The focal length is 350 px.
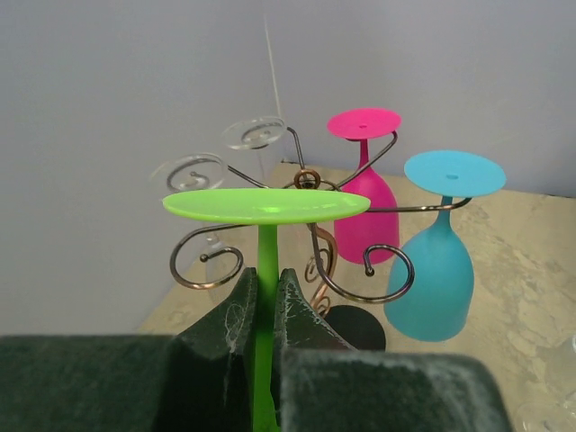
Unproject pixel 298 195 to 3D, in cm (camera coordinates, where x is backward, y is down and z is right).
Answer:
(-14.4, -1.0, 0.2)

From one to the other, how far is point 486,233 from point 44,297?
0.754 meters

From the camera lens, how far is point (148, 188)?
0.598 metres

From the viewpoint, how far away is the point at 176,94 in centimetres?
62.3

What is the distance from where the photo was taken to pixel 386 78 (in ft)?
2.587

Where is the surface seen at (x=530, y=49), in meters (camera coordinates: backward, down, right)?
(-0.644, -0.316, 0.443)

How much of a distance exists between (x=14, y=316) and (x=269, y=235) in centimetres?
47.7

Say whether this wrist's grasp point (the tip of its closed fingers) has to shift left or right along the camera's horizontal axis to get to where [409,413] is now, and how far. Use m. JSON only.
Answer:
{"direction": "right", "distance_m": 0.018}

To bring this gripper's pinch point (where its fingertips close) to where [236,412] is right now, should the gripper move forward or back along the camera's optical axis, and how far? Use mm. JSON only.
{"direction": "back", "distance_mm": 87}

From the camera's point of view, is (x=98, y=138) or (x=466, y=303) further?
(x=98, y=138)

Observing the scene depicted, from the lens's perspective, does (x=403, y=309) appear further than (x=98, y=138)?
No

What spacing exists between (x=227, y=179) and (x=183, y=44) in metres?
0.288

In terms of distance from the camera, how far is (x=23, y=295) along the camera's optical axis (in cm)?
44.1

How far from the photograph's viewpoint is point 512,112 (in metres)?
0.721

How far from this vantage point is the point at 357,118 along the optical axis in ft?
1.237

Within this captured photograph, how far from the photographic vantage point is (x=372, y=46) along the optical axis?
761 millimetres

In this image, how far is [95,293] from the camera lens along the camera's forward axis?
1.761ft

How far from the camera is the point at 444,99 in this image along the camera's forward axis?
76.2 centimetres

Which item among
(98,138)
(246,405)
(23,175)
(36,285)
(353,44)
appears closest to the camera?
(246,405)

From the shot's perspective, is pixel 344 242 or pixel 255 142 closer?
pixel 255 142

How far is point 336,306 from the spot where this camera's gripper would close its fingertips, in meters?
0.452

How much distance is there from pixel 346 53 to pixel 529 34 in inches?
13.90

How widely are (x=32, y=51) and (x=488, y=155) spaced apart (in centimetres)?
85.1

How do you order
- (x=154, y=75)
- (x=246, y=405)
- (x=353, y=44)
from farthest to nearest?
(x=353, y=44) → (x=154, y=75) → (x=246, y=405)

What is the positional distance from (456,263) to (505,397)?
0.276 m

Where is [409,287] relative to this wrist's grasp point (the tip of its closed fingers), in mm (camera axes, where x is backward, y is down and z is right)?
(-57, 15, 77)

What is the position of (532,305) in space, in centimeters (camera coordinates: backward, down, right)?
(-55.2, 13.8, 38.2)
